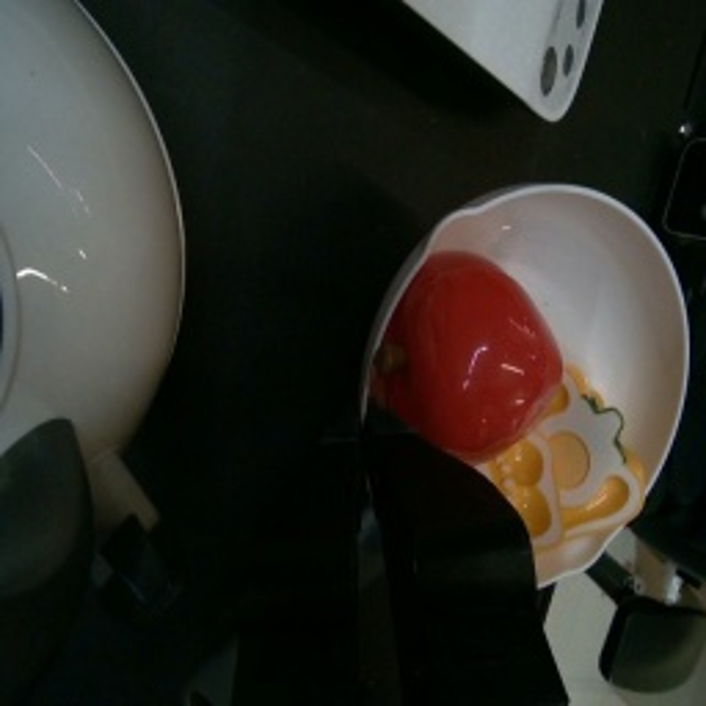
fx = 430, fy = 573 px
The photo places pixel (472, 599) at a depth of 71 millimetres.
Seen from the camera, pixel (459, 575) lies at a depth of 71 millimetres.
Taking depth into account, pixel (459, 575) and pixel (472, 599) are 4 millimetres apart.
